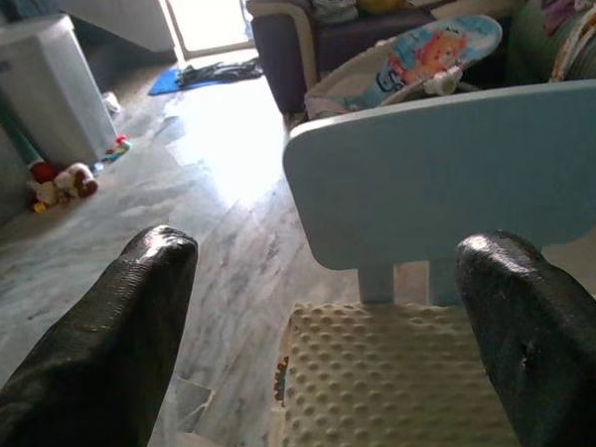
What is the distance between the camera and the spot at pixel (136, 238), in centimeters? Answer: 9.3 cm
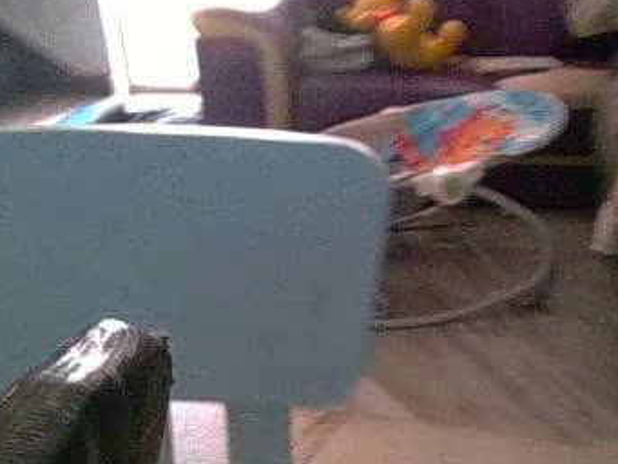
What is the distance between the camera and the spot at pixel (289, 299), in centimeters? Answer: 49.8 cm
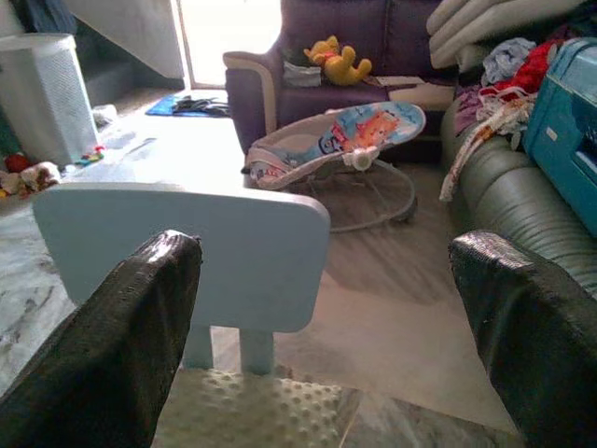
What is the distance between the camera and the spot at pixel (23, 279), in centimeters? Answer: 122.7 cm
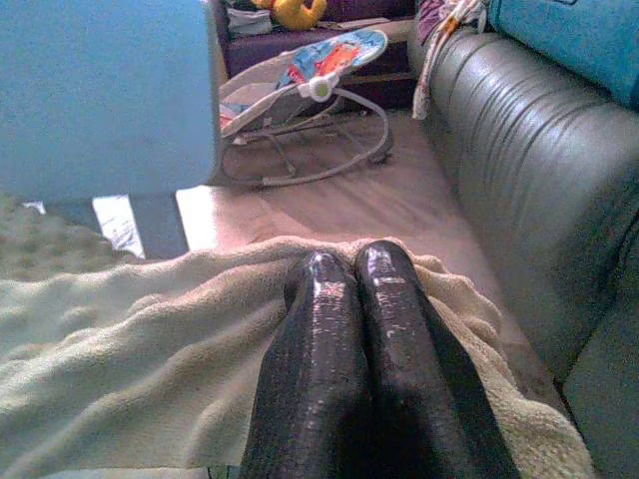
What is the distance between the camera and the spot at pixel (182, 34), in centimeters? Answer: 34.8 cm
